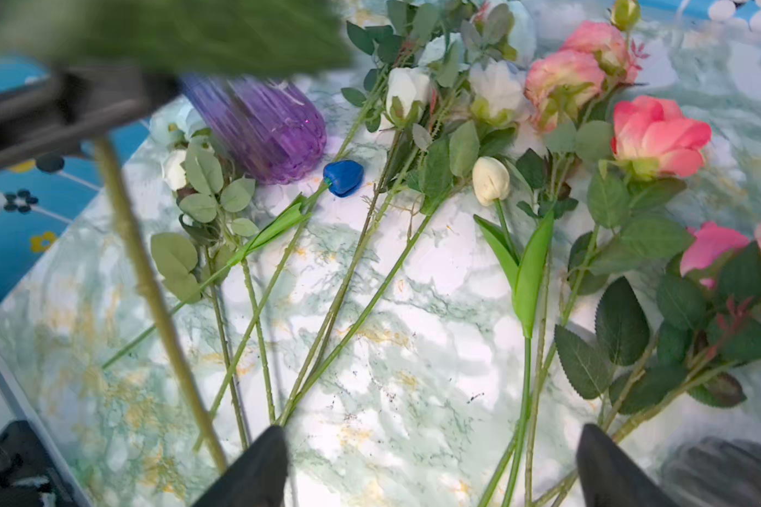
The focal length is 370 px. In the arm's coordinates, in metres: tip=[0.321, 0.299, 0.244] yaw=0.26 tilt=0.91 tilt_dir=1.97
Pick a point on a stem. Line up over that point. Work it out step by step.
Stem: pixel (524, 411)
Going straight down, the gripper lands at: (473, 430)
Error right in the image ≈ 0.041 m
Error up in the image ≈ 0.013 m
Image right, in the arm's axes = (cos(yaw), sin(yaw)) = (cos(0.26), sin(0.26)) = (0.966, 0.257)
Image up, in the arm's axes = (-sin(yaw), cos(yaw)) = (-0.257, 0.966)
Move = error right × image right + error up × image up = 0.041 × (0.966, 0.257) + 0.013 × (-0.257, 0.966) = (0.036, 0.023) m
Goal = tip + move = (0.321, 0.299) + (0.036, 0.023) = (0.357, 0.322) m
Length of the move = √(0.036² + 0.023²) = 0.043 m
Already lined up (within 0.02 m)? 0.043 ≥ 0.02, so no
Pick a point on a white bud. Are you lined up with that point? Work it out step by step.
White bud: pixel (491, 180)
Going straight down, the gripper lands at: (473, 430)
Error right in the image ≈ 0.029 m
Error up in the image ≈ 0.198 m
Image right, in the arm's axes = (cos(yaw), sin(yaw)) = (cos(0.26), sin(0.26)) = (0.966, 0.257)
Image up, in the arm's axes = (-sin(yaw), cos(yaw)) = (-0.257, 0.966)
Move = error right × image right + error up × image up = 0.029 × (0.966, 0.257) + 0.198 × (-0.257, 0.966) = (-0.023, 0.199) m
Goal = tip + move = (0.321, 0.299) + (-0.023, 0.199) = (0.298, 0.498) m
Length of the move = √((-0.023)² + 0.199²) = 0.200 m
Lined up (within 0.02 m)? 0.200 ≥ 0.02, so no
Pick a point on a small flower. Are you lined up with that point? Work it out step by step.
Small flower: pixel (659, 139)
Going straight down, the gripper lands at: (473, 430)
Error right in the image ≈ 0.165 m
Error up in the image ≈ 0.203 m
Image right, in the arm's axes = (cos(yaw), sin(yaw)) = (cos(0.26), sin(0.26)) = (0.966, 0.257)
Image up, in the arm's axes = (-sin(yaw), cos(yaw)) = (-0.257, 0.966)
Move = error right × image right + error up × image up = 0.165 × (0.966, 0.257) + 0.203 × (-0.257, 0.966) = (0.107, 0.239) m
Goal = tip + move = (0.321, 0.299) + (0.107, 0.239) = (0.428, 0.538) m
Length of the move = √(0.107² + 0.239²) = 0.262 m
Lined up (within 0.02 m)? 0.262 ≥ 0.02, so no
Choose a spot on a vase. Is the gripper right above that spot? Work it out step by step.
Vase: pixel (268, 126)
Going straight down, the gripper lands at: (473, 430)
Error right in the image ≈ -0.189 m
Error up in the image ≈ 0.256 m
Image right, in the arm's axes = (cos(yaw), sin(yaw)) = (cos(0.26), sin(0.26)) = (0.966, 0.257)
Image up, in the arm's axes = (-sin(yaw), cos(yaw)) = (-0.257, 0.966)
Move = error right × image right + error up × image up = -0.189 × (0.966, 0.257) + 0.256 × (-0.257, 0.966) = (-0.248, 0.199) m
Goal = tip + move = (0.321, 0.299) + (-0.248, 0.199) = (0.073, 0.498) m
Length of the move = √((-0.248)² + 0.199²) = 0.318 m
Lined up (within 0.02 m)? 0.318 ≥ 0.02, so no
